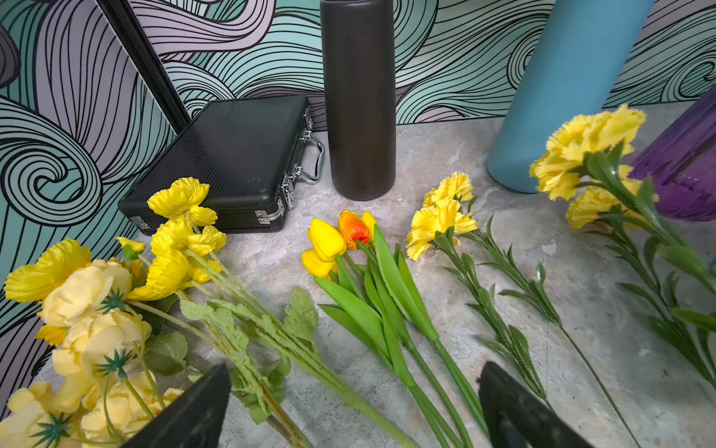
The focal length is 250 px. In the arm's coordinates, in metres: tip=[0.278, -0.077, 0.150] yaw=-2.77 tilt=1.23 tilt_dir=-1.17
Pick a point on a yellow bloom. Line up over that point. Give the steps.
Yellow bloom: at (175, 201)
Spot straight below the gripper: (367, 431)
Gap right in the image ≈ -0.204 m
Gap up in the image ≈ 0.185 m
Image right, in the arm's axes = (cos(yaw), sin(yaw)) = (cos(-2.77), sin(-2.77)) = (-0.932, -0.363)
Image up, in the arm's axes = (-sin(yaw), cos(yaw)) = (0.363, -0.932)
Move = gap right * image right + gap up * image up = -0.204 * (-0.932, -0.363) + 0.185 * (0.363, -0.932) = (0.257, -0.098) m
Goal = tip + move = (0.278, -0.077) + (0.257, -0.098) = (0.535, -0.175) m
Distance to move = sqrt(0.257^2 + (-0.098)^2) = 0.275 m
Lined up already (within 0.02 m)? 0.275 >= 0.02, so no
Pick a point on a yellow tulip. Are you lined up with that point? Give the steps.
Yellow tulip: at (326, 238)
Spot straight below the gripper: (367, 431)
Gap right in the image ≈ -0.035 m
Gap up in the image ≈ 0.142 m
Image right, in the arm's axes = (cos(yaw), sin(yaw)) = (cos(-2.77), sin(-2.77)) = (-0.932, -0.363)
Image up, in the arm's axes = (-sin(yaw), cos(yaw)) = (0.363, -0.932)
Move = gap right * image right + gap up * image up = -0.035 * (-0.932, -0.363) + 0.142 * (0.363, -0.932) = (0.084, -0.120) m
Goal = tip + move = (0.278, -0.077) + (0.084, -0.120) = (0.362, -0.197) m
Distance to move = sqrt(0.084^2 + (-0.120)^2) = 0.146 m
Lined up (within 0.02 m)? 0.146 >= 0.02, so no
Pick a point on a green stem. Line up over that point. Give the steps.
Green stem: at (411, 347)
Spot straight below the gripper: (367, 431)
Gap right in the image ≈ 0.044 m
Gap up in the image ≈ 0.058 m
Image right, in the arm's axes = (cos(yaw), sin(yaw)) = (cos(-2.77), sin(-2.77)) = (-0.932, -0.363)
Image up, in the arm's axes = (-sin(yaw), cos(yaw)) = (0.363, -0.932)
Move = gap right * image right + gap up * image up = 0.044 * (-0.932, -0.363) + 0.058 * (0.363, -0.932) = (-0.020, -0.070) m
Goal = tip + move = (0.278, -0.077) + (-0.020, -0.070) = (0.258, -0.147) m
Distance to move = sqrt((-0.020)^2 + (-0.070)^2) = 0.073 m
Lined up already (within 0.02 m)? 0.073 >= 0.02, so no
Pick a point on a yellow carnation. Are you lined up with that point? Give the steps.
Yellow carnation: at (441, 217)
Spot straight below the gripper: (367, 431)
Gap right in the image ≈ 0.090 m
Gap up in the image ≈ 0.170 m
Image right, in the arm's axes = (cos(yaw), sin(yaw)) = (cos(-2.77), sin(-2.77)) = (-0.932, -0.363)
Image up, in the arm's axes = (-sin(yaw), cos(yaw)) = (0.363, -0.932)
Move = gap right * image right + gap up * image up = 0.090 * (-0.932, -0.363) + 0.170 * (0.363, -0.932) = (-0.022, -0.191) m
Goal = tip + move = (0.278, -0.077) + (-0.022, -0.191) = (0.256, -0.268) m
Distance to move = sqrt((-0.022)^2 + (-0.191)^2) = 0.192 m
Lined up (within 0.02 m)? 0.192 >= 0.02, so no
